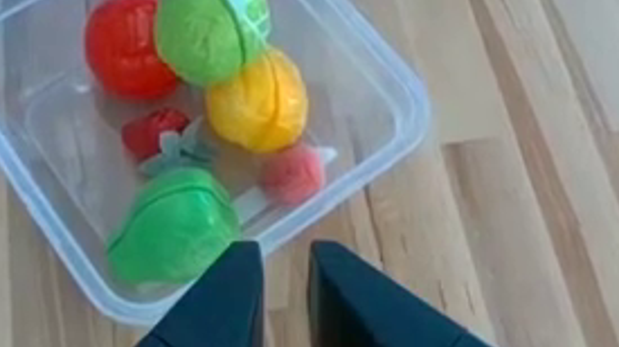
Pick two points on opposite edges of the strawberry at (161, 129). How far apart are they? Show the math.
True size ~ 3.3 cm
Endpoints: (126, 147), (186, 117)
Size in pixels = sqrt((186 - 126)**2 + (147 - 117)**2) = 67 px
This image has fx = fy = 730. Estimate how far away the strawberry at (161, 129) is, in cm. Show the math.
Depth = focal length * true size / size in pixels = 730 * 3.3 / 67 = 36.0 cm
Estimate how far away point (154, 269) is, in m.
0.298
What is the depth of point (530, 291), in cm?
36.0
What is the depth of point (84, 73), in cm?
38.2
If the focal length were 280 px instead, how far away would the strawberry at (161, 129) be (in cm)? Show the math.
Depth = focal length * true size / size in pixels = 280 * 3.3 / 67 = 13.8 cm
